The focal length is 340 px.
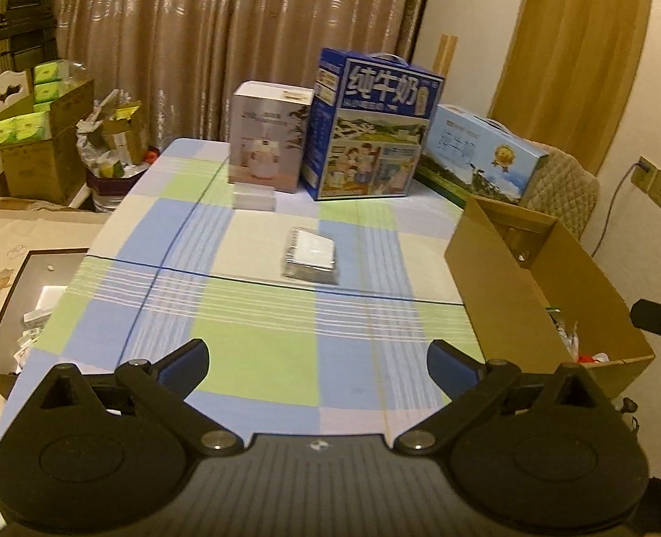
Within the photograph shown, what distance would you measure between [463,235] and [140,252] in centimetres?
48.8

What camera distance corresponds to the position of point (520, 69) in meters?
0.64

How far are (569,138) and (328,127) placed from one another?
74.7cm

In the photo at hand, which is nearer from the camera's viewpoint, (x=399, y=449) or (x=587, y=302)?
(x=399, y=449)

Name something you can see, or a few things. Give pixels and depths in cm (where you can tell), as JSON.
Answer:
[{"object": "table", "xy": [255, 372], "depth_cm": 33.8}, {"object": "clear-wrapped packet", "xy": [310, 254]}]

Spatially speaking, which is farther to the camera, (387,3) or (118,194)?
(387,3)

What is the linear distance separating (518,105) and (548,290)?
0.49 meters

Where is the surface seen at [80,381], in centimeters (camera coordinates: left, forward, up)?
(6.7, 6.9, -3.1)

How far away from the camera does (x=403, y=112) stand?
55.8cm

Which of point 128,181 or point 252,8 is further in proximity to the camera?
point 252,8

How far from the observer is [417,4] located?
110.8 cm

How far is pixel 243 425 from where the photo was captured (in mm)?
288

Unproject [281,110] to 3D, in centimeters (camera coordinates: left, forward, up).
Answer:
(8.0, 51.6, 26.1)

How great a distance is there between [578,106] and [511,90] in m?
0.25

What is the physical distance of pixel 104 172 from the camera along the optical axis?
0.91m

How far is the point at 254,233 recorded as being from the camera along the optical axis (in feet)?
1.68

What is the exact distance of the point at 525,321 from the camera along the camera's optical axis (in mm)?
337

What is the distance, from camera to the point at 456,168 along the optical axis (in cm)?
70.7
